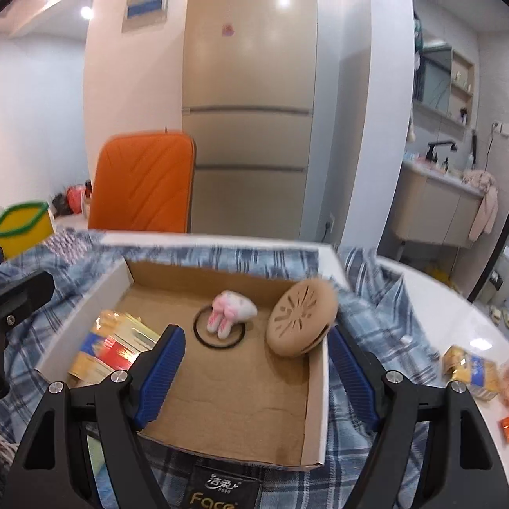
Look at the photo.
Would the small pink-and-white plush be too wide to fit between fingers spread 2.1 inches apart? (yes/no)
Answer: No.
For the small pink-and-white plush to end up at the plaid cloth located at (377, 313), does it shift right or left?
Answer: Right.
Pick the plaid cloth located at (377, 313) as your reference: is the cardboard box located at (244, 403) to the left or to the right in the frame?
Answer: Left.
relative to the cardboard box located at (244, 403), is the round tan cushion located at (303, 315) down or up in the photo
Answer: Up.
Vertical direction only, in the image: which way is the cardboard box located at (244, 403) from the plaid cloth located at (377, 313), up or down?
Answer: Down.
